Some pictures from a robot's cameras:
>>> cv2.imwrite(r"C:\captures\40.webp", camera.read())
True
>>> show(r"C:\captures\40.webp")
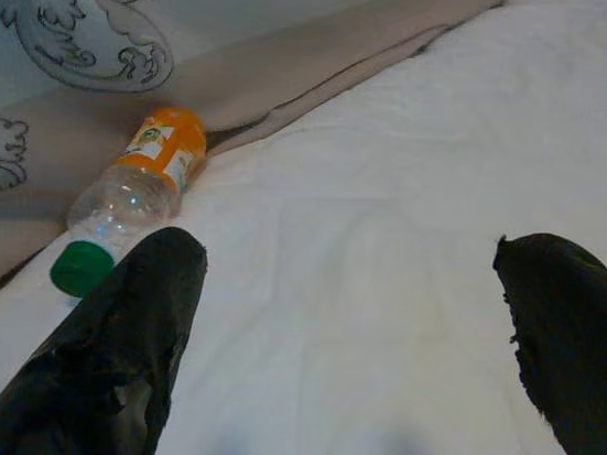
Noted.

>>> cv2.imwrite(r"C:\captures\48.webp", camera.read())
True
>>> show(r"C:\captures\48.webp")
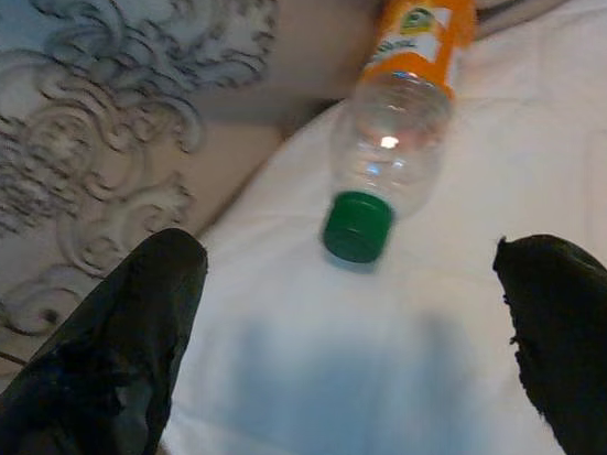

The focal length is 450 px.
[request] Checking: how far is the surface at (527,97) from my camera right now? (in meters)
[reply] 0.239 m
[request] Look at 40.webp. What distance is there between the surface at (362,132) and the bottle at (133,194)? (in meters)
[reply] 0.201 m
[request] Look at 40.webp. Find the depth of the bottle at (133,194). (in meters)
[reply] 0.286 m
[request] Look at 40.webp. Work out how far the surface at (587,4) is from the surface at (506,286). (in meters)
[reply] 0.666 m
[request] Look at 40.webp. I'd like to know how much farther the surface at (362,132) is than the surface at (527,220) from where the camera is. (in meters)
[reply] 0.085 m
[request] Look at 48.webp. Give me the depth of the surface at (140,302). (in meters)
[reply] 0.073 m
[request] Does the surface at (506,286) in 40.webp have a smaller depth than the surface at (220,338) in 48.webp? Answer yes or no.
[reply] yes
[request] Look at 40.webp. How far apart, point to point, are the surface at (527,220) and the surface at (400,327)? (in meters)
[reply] 0.131 m
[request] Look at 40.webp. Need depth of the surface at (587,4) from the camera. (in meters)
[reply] 0.576 m
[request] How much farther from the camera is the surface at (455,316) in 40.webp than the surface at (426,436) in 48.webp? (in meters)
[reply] 0.073 m
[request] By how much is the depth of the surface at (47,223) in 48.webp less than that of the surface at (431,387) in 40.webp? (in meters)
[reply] 0.043 m
